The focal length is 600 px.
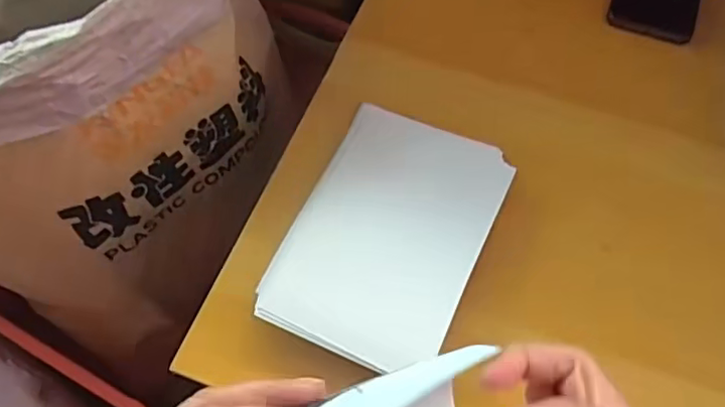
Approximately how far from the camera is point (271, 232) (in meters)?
0.460

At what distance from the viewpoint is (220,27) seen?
0.505 metres

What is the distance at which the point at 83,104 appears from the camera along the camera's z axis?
1.494ft

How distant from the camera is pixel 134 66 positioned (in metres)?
0.464

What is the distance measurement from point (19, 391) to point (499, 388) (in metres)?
0.728

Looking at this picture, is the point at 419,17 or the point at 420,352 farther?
the point at 419,17

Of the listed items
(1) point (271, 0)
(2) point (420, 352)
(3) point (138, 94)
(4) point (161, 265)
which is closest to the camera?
(2) point (420, 352)

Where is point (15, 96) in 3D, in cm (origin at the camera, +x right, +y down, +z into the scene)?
(-24.2, -7.5, 42.0)

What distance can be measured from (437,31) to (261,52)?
184 mm

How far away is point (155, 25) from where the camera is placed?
45.1 centimetres

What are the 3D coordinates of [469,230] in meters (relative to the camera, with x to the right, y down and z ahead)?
(0.077, 0.019, 0.429)

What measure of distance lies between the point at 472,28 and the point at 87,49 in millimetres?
337

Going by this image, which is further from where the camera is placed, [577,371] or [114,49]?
[114,49]

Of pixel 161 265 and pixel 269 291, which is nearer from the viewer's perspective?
pixel 269 291

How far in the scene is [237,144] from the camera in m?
0.597

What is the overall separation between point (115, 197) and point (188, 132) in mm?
86

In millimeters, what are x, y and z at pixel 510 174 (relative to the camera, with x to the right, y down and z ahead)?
(112, -22, 455)

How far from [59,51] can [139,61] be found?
0.210 feet

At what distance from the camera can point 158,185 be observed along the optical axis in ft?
1.810

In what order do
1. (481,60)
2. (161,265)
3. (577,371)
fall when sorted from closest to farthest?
1. (577,371)
2. (481,60)
3. (161,265)

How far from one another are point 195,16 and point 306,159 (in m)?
0.142

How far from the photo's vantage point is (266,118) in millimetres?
635

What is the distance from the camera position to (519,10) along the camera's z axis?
1.851 feet
